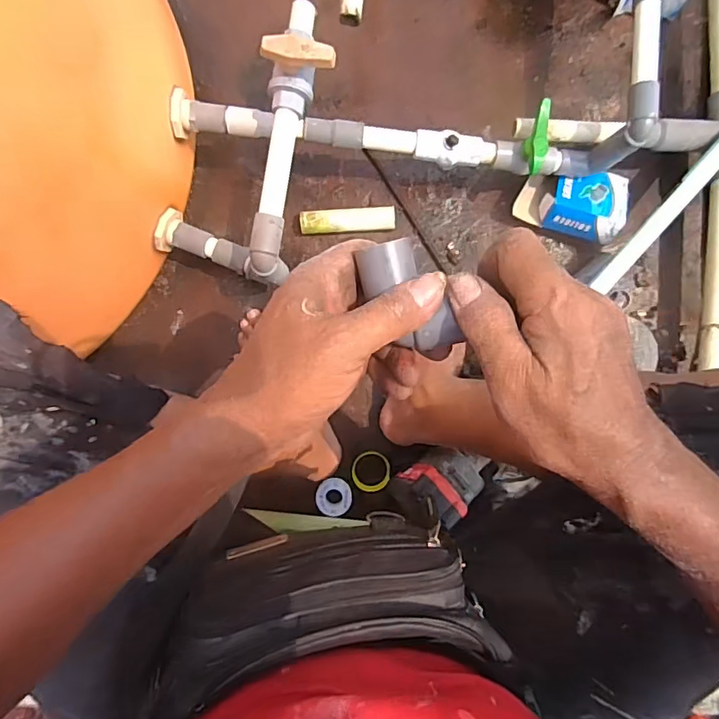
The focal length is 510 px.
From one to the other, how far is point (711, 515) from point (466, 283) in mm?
163

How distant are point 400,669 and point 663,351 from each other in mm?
637

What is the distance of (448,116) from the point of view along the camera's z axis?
2.436ft

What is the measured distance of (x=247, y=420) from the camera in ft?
0.803

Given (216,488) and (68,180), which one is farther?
(68,180)

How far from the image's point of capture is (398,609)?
1.078 ft

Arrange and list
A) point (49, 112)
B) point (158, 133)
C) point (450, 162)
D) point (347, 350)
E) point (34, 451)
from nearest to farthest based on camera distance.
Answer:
point (347, 350)
point (34, 451)
point (49, 112)
point (158, 133)
point (450, 162)

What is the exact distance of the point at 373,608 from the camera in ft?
1.073

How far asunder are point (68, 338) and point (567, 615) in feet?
1.952

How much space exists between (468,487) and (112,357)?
0.526m

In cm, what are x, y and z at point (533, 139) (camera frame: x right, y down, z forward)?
(21.7, -27.4, 62.8)

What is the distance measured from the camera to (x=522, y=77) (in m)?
0.751

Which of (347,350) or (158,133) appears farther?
(158,133)

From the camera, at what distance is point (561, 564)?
0.388 meters

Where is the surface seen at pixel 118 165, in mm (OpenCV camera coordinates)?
(-244, -197, 512)

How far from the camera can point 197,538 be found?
1.286 ft

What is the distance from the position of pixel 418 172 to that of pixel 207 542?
1.923ft

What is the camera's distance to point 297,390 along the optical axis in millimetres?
240

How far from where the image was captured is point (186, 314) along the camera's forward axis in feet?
2.459

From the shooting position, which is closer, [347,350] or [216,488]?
[347,350]

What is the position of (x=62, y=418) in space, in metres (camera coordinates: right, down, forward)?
(-0.211, 0.042, 0.358)

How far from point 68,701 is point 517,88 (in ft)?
2.876

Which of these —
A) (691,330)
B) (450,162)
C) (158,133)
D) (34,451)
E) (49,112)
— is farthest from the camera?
(691,330)
